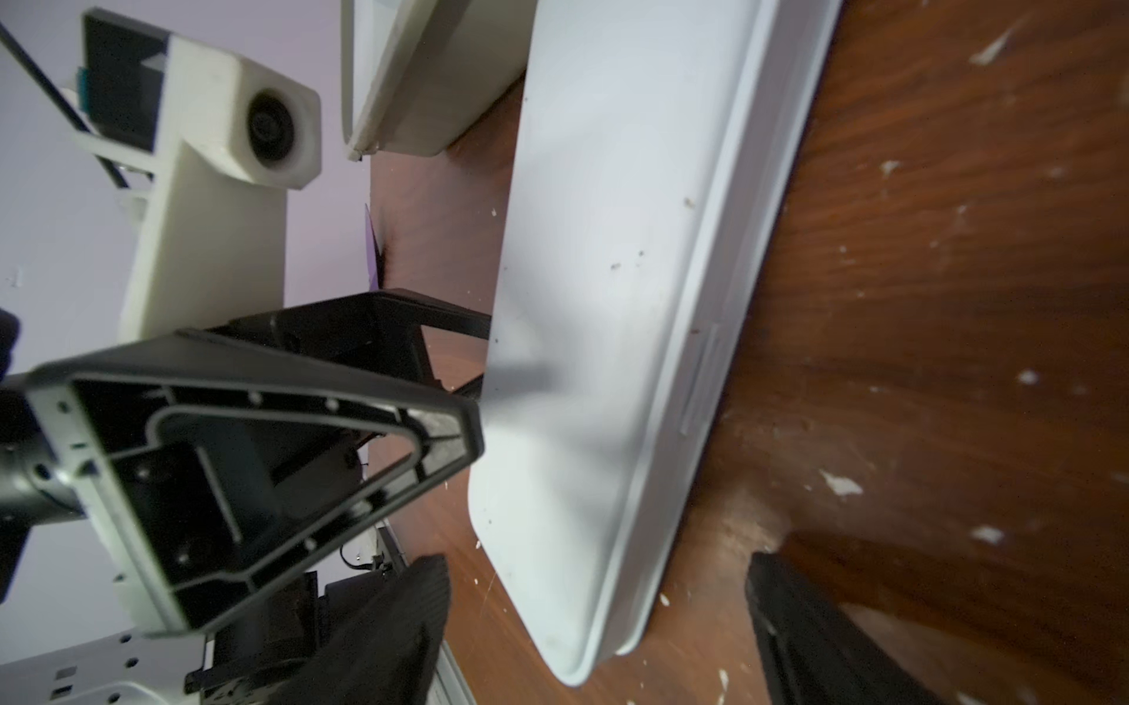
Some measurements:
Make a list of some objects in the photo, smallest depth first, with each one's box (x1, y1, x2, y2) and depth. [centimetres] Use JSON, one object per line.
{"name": "white plastic container", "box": [469, 0, 840, 685], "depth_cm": 8.5}
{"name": "white plastic container", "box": [341, 0, 536, 160], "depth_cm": 18.2}

